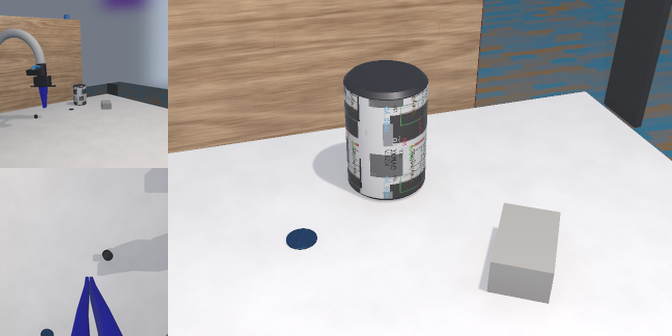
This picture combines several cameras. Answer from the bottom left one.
The lateral correction needed for the coin at [47, 332] is to the left.
Getting the TCP in line with the cap at [107, 255] takes 30 millimeters right and 35 millimeters up.
Moving straight along its axis, the tool tip reaches the level of the coin at [47, 332] after 40 millimeters.
